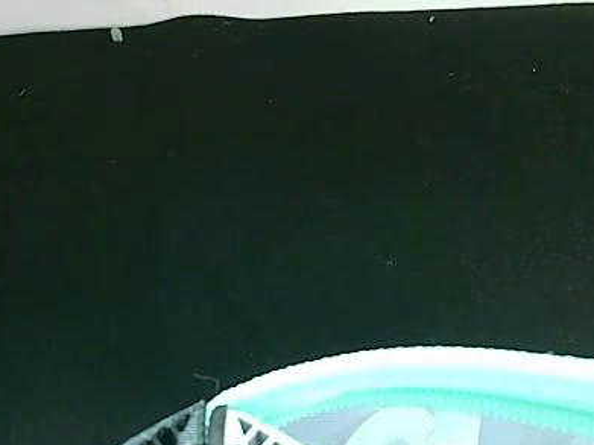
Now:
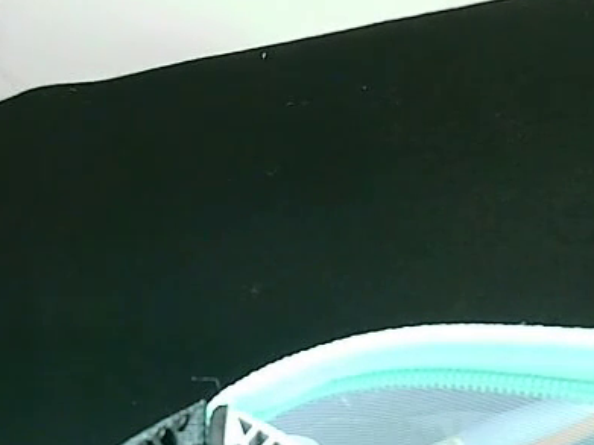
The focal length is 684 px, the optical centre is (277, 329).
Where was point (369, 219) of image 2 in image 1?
[518, 207]
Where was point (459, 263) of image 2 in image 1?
out of view
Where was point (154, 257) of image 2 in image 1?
[286, 211]
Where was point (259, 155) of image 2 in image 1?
[412, 123]
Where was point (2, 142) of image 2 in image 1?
[147, 67]
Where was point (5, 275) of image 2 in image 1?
[129, 206]
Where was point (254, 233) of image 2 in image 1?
[394, 202]
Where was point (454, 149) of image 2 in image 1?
out of view
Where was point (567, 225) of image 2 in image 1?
out of view
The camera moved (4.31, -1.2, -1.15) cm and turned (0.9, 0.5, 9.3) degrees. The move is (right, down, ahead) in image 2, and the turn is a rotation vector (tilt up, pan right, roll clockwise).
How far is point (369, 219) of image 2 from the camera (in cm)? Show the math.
Match in image 1: (518, 207)
Lens distortion: small
With the camera's turn undone = (518, 207) rotated by (-0.9, -0.5, -9.3) degrees = (489, 182)
Shift in x = 489 − 369 = 120 px
Pixels from centre = 489 − 277 = 212 px
Depth = (focal length × move right − pixels from centre × move ahead) / shift = (684 × 4.31 − 212 × (-1.15)) / 120 = (2948.04 − (-243.8)) / 120 = 3191.84 / 120 = 26.6 cm
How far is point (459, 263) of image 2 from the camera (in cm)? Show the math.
Match in image 1: out of view, so can't triangulate
Estimated depth ≈ 26.6 cm
